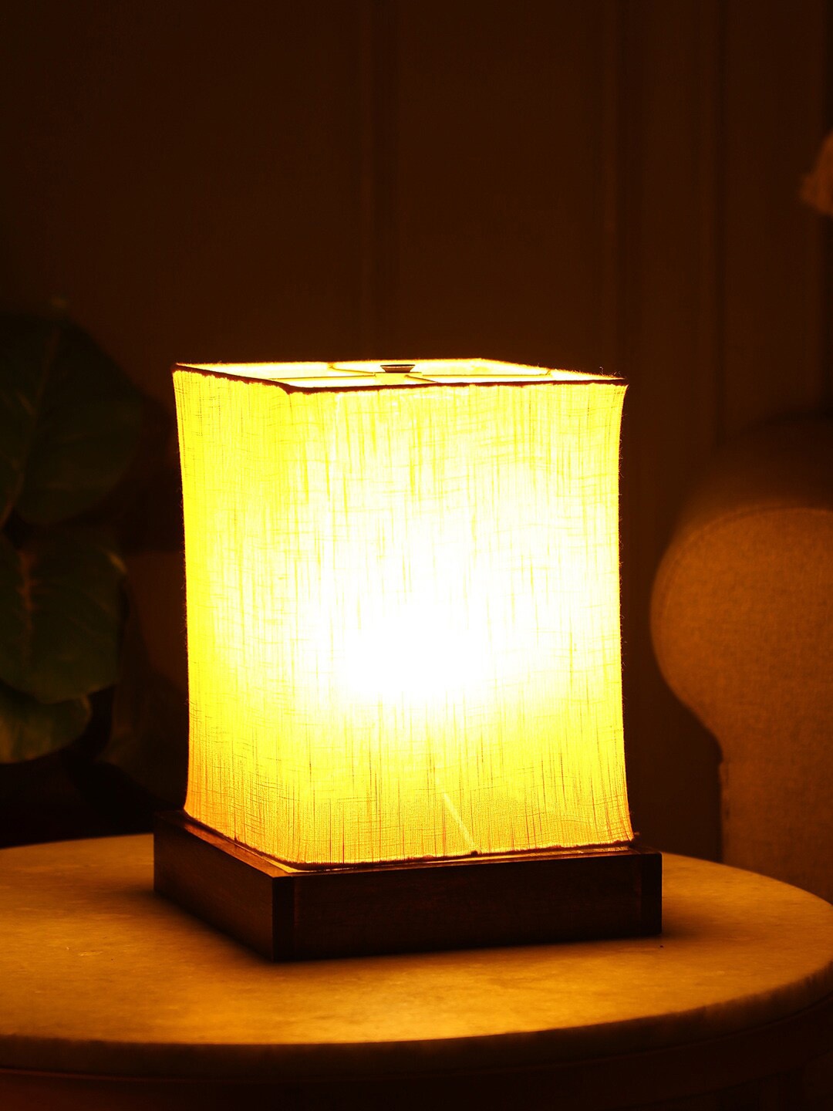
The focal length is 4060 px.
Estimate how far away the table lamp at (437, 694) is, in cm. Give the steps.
Edge pixels: (407, 361), (407, 951)
Physical span ≈ 28.8 cm
Span in pixels = 951 - 361 = 590 px
Distance = focal length * physical span / span in pixels = 4060 * 28.8 / 590 = 198.2 cm
